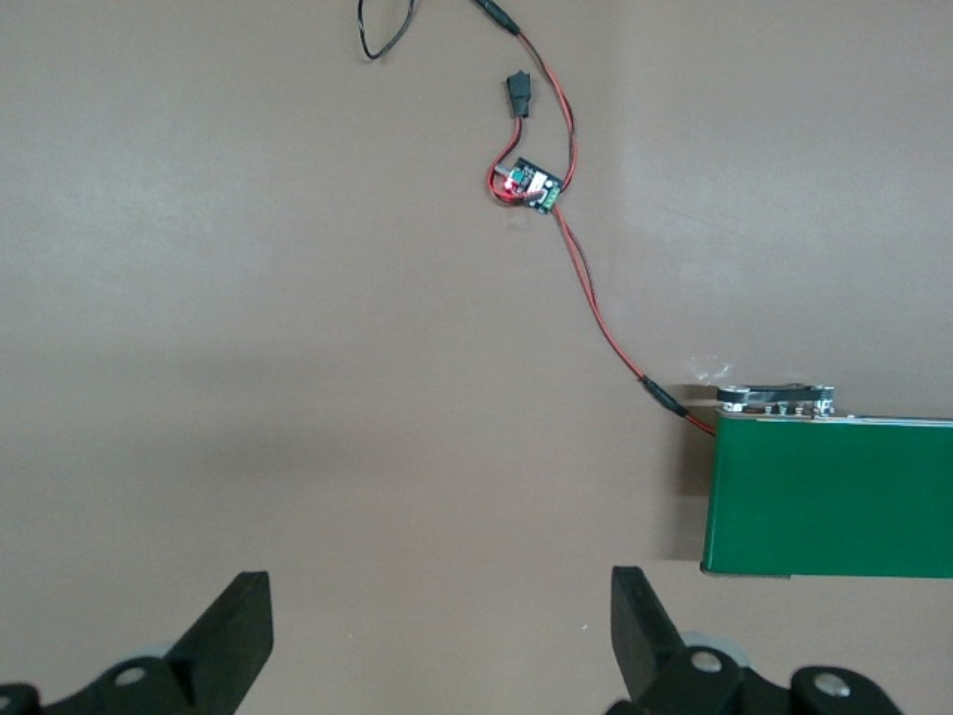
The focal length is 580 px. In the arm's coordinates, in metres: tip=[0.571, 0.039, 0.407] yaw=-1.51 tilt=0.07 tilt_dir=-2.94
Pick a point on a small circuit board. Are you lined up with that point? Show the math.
Small circuit board: pixel (527, 179)
Where the gripper would land: (466, 362)
Gap right in the image: about 0.061 m
Gap up in the image: about 0.173 m
Image right, in the arm's axes = (cos(yaw), sin(yaw)) = (cos(-1.51), sin(-1.51)) = (0.061, -0.998)
Image up, in the arm's axes = (-sin(yaw), cos(yaw)) = (0.998, 0.061)
Move = gap right * image right + gap up * image up = 0.061 * (0.061, -0.998) + 0.173 * (0.998, 0.061) = (0.176, -0.050) m
New position = tip + move = (0.571, 0.039) + (0.176, -0.050) = (0.747, -0.011) m
Distance to move = sqrt(0.176^2 + (-0.050)^2) = 0.183 m
Lined up (within 0.02 m)? 0.183 >= 0.02, so no
